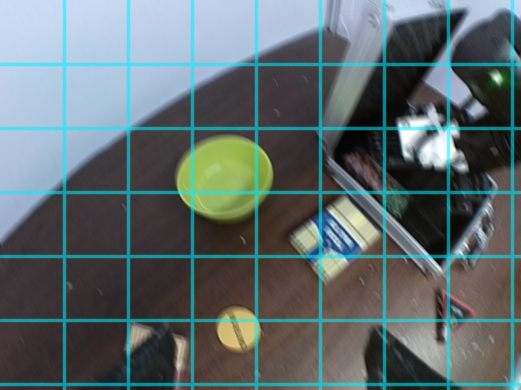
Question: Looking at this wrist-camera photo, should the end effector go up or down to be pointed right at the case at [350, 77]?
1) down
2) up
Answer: 2) up

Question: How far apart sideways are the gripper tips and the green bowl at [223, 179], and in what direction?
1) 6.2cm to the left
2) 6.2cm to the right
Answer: 1) 6.2cm to the left

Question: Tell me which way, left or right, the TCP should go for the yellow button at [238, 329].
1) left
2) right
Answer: 1) left

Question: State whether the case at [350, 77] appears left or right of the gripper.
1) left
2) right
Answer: 2) right

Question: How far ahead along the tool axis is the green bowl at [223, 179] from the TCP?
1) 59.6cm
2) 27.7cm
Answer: 2) 27.7cm

